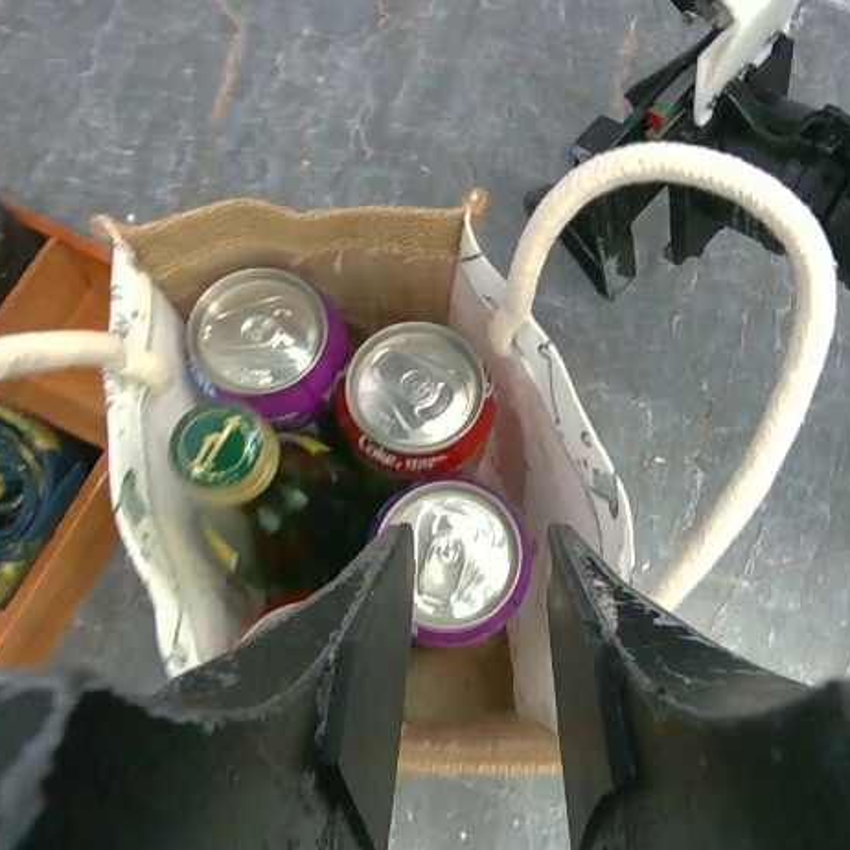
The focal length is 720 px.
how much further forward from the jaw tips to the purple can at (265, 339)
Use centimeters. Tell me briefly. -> Looks like 12.9 cm.
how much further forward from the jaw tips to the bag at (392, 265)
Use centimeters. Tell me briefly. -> Looks like 15.7 cm.
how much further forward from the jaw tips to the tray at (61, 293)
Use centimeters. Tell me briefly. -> Looks like 22.2 cm.
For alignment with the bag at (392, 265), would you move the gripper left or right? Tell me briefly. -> Should be left.
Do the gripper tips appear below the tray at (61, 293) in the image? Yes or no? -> Yes.
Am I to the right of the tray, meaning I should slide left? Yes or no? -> yes
